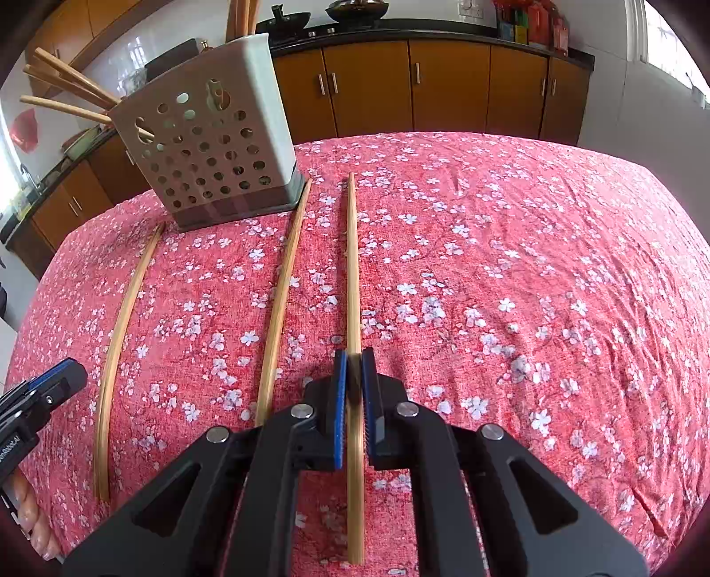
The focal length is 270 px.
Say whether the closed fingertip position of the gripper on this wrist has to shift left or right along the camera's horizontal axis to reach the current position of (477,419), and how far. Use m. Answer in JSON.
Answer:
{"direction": "right", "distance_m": 0.056}

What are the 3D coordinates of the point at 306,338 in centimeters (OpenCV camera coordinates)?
(-2.6, 2.7, 14.4)

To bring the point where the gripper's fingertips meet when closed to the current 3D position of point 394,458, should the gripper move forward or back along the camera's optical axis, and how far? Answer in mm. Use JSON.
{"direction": "back", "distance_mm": 69}

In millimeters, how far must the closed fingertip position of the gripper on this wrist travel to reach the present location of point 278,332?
46

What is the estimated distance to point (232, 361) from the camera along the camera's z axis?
13.9 cm

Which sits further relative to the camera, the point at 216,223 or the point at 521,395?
the point at 216,223

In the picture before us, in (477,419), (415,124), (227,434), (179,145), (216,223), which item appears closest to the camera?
(227,434)

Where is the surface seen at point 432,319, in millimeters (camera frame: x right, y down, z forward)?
(42, 17, 142)

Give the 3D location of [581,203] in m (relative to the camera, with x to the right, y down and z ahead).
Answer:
(0.225, -0.084, 0.192)

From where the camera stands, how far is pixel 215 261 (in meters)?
0.193

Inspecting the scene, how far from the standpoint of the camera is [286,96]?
3.323ft

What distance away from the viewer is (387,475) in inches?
3.87

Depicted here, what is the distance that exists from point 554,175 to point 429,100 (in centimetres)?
117.7

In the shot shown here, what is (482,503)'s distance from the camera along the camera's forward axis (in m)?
0.045

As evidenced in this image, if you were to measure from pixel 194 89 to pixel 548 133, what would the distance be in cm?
183.6

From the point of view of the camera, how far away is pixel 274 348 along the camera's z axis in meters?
0.138

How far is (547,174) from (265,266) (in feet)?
0.969

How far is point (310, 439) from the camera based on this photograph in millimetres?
65

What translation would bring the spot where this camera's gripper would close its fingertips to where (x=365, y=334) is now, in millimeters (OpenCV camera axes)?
(5, -12, 12)

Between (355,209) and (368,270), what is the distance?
6.1cm

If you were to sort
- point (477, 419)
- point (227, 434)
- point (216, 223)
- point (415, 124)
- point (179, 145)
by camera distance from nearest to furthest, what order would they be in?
1. point (227, 434)
2. point (477, 419)
3. point (179, 145)
4. point (216, 223)
5. point (415, 124)

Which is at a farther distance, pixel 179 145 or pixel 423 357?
pixel 179 145

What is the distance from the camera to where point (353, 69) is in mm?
942

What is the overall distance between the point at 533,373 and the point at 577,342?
0.040 metres

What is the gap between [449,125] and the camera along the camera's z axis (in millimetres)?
1191

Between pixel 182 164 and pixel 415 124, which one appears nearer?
pixel 182 164

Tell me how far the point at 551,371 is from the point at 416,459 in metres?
0.106
